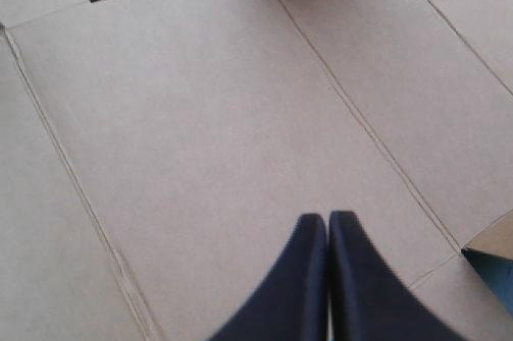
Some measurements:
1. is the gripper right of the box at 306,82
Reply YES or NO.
YES
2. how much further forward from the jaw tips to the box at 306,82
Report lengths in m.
The box at 306,82 is 0.248 m ahead.
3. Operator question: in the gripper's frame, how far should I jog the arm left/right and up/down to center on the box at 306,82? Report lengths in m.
Go 0.011 m left and 0.033 m down.
